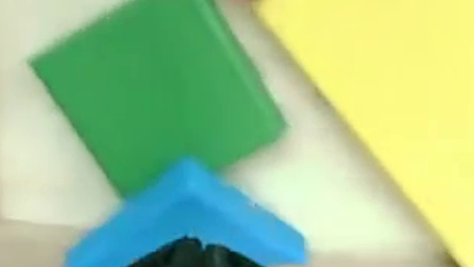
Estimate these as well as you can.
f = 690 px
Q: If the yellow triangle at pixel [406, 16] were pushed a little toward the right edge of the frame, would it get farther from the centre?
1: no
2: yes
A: 2: yes
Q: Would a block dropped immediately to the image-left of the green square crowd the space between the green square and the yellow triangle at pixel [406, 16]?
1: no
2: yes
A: 1: no
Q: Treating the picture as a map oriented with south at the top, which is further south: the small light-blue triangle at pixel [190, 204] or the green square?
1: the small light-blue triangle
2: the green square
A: 2: the green square
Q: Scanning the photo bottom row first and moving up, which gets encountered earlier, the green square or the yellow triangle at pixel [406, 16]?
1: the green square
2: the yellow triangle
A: 1: the green square
